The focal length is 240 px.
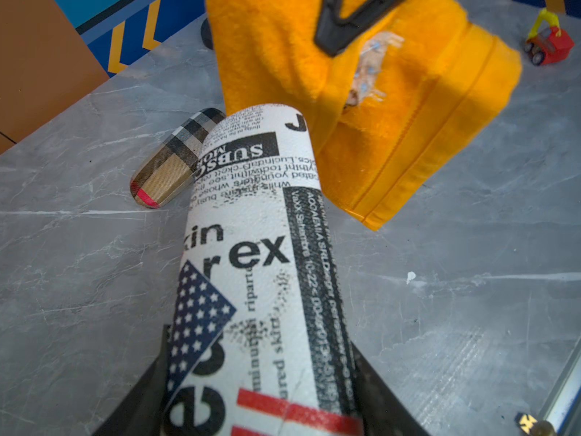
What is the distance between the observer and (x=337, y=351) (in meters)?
0.074

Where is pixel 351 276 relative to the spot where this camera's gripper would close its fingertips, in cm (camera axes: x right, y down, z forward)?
(7.4, 0.8, 17.2)

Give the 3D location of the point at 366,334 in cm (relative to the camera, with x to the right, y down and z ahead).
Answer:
(7.1, 10.4, 24.6)

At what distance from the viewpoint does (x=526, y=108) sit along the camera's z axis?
13.73 inches

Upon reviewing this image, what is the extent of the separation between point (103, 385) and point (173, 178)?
8.59 inches

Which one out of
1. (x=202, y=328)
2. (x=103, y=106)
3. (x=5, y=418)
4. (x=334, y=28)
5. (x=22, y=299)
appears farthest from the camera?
(x=103, y=106)

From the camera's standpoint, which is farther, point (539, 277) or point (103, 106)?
point (103, 106)

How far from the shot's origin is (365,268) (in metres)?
0.271

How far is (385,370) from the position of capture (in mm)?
234

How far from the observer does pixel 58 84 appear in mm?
384

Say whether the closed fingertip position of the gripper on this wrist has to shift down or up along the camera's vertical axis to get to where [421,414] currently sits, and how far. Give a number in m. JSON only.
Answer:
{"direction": "down", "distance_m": 0.104}

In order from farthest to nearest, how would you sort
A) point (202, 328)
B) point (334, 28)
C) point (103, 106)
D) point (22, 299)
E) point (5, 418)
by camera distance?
point (103, 106) → point (22, 299) → point (5, 418) → point (334, 28) → point (202, 328)

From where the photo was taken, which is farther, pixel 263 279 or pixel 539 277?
pixel 539 277

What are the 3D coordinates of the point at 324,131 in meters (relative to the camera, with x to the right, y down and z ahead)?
(0.021, -0.054, 0.166)

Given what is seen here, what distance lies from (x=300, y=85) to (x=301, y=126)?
0.037 metres

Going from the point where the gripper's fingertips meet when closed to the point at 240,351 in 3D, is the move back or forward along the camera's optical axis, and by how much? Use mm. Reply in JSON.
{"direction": "back", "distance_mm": 27}

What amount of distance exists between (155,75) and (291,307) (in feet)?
1.659

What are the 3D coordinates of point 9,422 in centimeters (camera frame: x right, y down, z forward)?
(-28.2, 19.3, 21.5)

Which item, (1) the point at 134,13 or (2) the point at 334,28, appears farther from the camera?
(1) the point at 134,13

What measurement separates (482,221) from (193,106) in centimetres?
41.5

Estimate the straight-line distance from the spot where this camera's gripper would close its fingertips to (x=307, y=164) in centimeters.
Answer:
7.8

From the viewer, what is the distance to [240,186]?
0.105m

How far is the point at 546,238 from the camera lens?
280 millimetres

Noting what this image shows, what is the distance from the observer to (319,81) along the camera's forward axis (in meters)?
0.144

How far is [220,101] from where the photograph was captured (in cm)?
38.3

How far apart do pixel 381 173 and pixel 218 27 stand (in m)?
0.140

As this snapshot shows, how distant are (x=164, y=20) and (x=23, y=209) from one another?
414 millimetres
